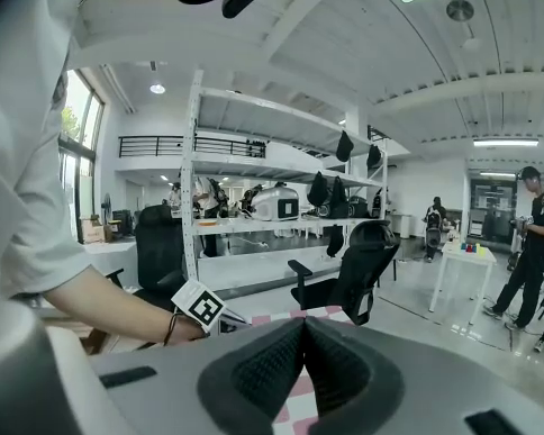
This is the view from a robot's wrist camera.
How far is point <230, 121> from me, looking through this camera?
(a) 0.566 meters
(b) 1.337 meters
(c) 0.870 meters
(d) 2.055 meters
b
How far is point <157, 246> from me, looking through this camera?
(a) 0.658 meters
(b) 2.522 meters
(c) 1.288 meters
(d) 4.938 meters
c
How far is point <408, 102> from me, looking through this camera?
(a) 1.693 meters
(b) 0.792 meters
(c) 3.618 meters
a
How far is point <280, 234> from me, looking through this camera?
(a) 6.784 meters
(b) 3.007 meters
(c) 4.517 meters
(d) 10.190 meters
c
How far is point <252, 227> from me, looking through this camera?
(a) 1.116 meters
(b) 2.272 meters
a
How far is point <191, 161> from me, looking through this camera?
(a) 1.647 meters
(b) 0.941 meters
b
